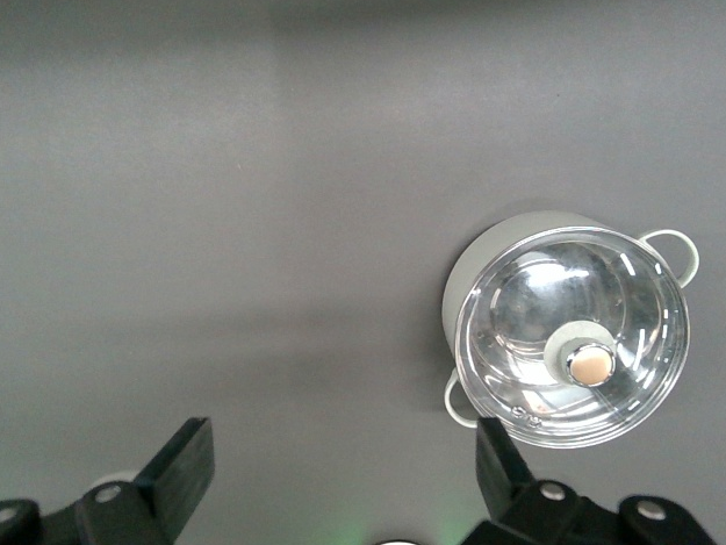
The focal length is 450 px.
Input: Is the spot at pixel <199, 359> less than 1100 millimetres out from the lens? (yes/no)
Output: Yes.
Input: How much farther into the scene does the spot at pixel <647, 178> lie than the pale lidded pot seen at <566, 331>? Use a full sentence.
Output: The spot at pixel <647, 178> sits deeper in the scene than the pale lidded pot seen at <566, 331>, by 111 millimetres.
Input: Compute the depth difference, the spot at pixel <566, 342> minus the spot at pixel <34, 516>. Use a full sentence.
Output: From the camera, the spot at pixel <566, 342> is more distant than the spot at pixel <34, 516> by 331 millimetres.
